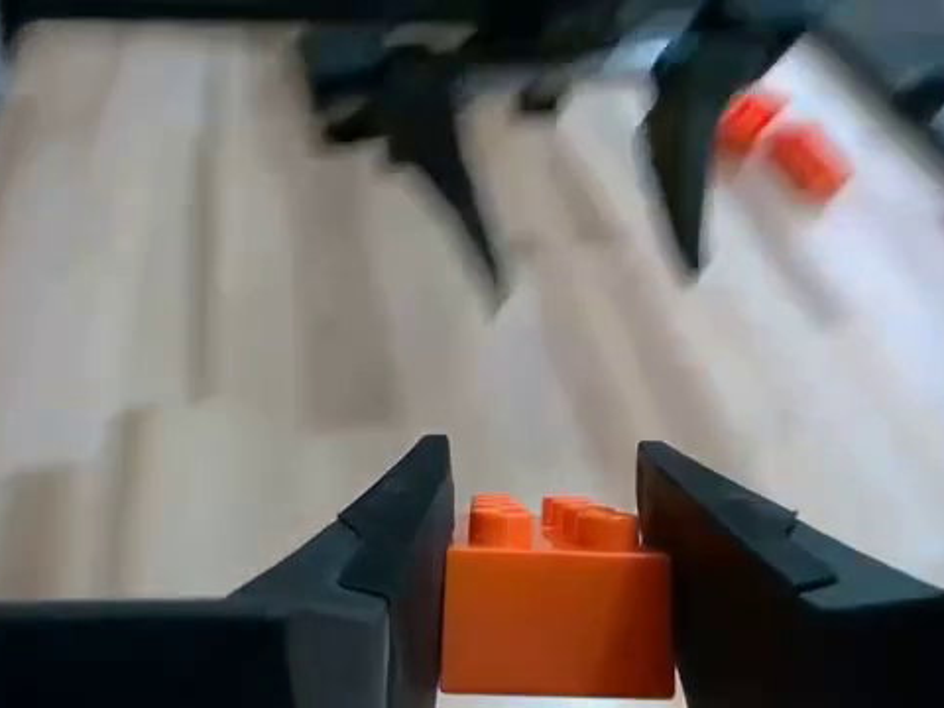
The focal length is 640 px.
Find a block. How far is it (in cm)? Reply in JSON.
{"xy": [807, 158], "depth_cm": 48.4}
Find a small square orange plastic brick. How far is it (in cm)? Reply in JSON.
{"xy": [559, 589], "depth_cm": 8.5}
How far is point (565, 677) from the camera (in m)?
0.082
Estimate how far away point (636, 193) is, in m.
0.462
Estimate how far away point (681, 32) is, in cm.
23.1
